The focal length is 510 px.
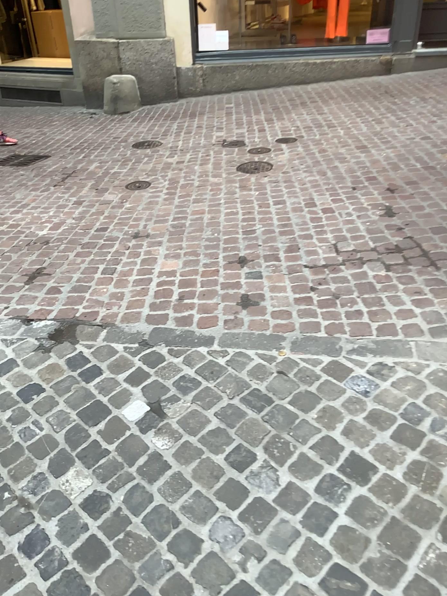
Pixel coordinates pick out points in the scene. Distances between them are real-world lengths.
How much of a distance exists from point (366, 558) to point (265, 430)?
1.65 ft

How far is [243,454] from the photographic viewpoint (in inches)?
66.0

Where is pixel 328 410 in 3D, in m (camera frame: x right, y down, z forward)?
(0.36, 0.39, 1.79)

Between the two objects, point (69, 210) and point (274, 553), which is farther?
point (69, 210)

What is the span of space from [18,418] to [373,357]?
1.36 meters

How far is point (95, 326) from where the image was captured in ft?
7.62

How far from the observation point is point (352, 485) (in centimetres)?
155

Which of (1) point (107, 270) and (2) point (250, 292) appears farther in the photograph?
(1) point (107, 270)

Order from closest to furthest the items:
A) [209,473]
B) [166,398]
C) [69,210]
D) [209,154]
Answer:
[209,473], [166,398], [69,210], [209,154]

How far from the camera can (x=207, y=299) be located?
2.44 m

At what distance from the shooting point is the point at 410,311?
7.26ft

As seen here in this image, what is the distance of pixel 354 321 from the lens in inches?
86.5

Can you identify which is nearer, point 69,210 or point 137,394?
point 137,394

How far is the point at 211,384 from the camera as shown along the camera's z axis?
1943 mm

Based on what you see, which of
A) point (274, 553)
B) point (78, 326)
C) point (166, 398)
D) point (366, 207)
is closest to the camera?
point (274, 553)

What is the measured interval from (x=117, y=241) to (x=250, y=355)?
1.39m

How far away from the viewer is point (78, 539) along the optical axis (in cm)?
149

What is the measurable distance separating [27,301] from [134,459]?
1.20 m

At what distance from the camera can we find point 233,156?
437cm

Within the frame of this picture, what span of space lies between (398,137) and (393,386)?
3215 mm

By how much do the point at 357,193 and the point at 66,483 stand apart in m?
2.61

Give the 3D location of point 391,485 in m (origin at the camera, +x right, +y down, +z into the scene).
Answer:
(0.50, 0.56, 1.54)

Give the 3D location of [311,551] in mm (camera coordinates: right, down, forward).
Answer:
(238, 687, 1406)
